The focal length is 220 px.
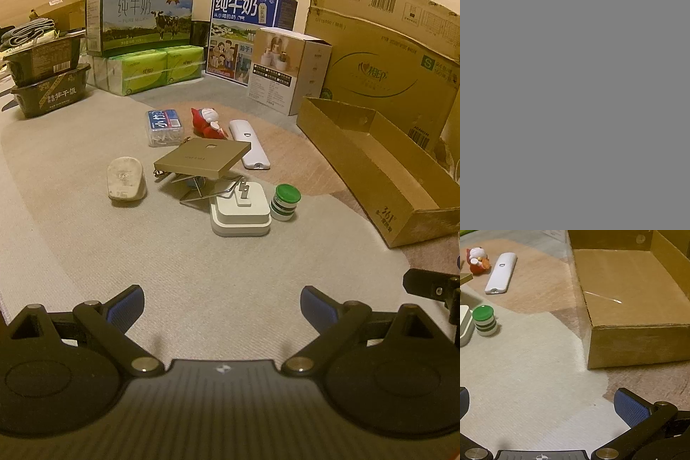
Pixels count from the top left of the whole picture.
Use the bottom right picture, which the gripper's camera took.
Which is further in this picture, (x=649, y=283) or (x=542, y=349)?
(x=649, y=283)

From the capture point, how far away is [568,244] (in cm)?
36.1

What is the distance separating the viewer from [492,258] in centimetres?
45.0

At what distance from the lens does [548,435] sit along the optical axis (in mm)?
205

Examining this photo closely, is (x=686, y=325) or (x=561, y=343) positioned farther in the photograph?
(x=561, y=343)

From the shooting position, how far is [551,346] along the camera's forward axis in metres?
0.28

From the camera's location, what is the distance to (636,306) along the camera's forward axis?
0.34m

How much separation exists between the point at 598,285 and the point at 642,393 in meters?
0.21

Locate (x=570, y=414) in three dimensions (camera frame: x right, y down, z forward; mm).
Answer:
(-3, 71, 223)

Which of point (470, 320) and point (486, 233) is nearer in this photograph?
point (470, 320)

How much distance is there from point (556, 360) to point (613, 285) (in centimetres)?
19.1

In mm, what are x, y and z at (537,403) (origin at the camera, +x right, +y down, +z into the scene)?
(-38, 62, 229)

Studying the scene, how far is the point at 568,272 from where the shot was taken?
1.339 ft

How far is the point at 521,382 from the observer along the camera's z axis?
245mm

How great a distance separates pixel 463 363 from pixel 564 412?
142 millimetres

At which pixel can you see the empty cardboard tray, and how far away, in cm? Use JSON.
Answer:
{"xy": [655, 335], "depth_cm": 22.8}

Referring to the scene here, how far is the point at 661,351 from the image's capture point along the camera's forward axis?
0.816ft

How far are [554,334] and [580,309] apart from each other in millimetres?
49
